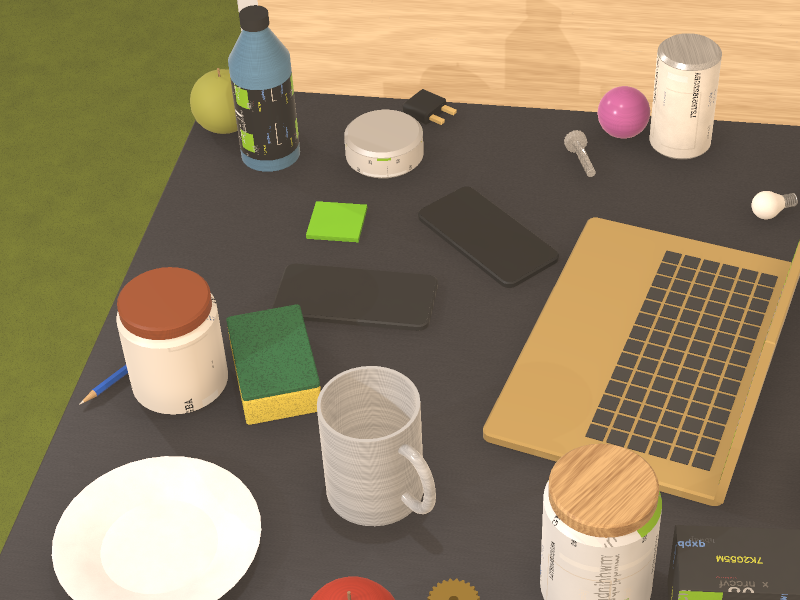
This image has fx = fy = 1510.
> What depth would a depth sensor at the camera report for the jar at pixel (172, 340)?
[a] 131 centimetres [b] 470 centimetres [c] 69 centimetres [d] 248 centimetres
[a]
> In three-dimensional space, how far apart are the mug at pixel (378, 464) and the spot at (59, 566)?
[a] 14 centimetres [b] 28 centimetres [c] 56 centimetres
[b]
> Depth-wise, how much farther is the bulb at pixel (772, 203) than the mug at pixel (378, 464)?
[a] 30 centimetres [b] 4 centimetres [c] 15 centimetres [d] 8 centimetres
[a]
> Does the gap between the lens and the spot at (11, 440) exceed 400 centimetres?
[a] Yes [b] No
[b]
> distance from camera to the spot at (398, 497)?
[a] 374 centimetres [b] 126 centimetres [c] 260 centimetres [d] 181 centimetres
[b]
> Say the depth of the spot at (714, 562).
[a] 328 centimetres [b] 67 centimetres [c] 194 centimetres [d] 114 centimetres
[d]
> Looking at this photo, what's the depth of the spot at (360, 411)?
[a] 129 centimetres [b] 201 centimetres
[a]
